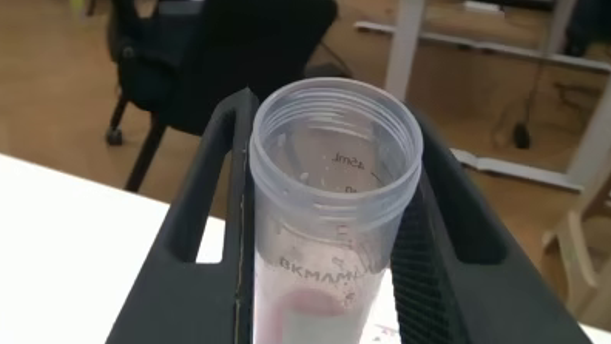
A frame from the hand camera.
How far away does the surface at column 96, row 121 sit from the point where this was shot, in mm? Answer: 1705 millimeters
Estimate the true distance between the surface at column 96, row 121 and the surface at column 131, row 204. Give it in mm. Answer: 1429 millimeters
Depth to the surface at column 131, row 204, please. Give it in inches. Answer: 16.4 inches
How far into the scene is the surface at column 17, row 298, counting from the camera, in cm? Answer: 33.9 centimeters
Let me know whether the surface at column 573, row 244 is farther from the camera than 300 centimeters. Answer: no
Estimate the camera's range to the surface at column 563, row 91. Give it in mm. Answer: 2092 millimeters
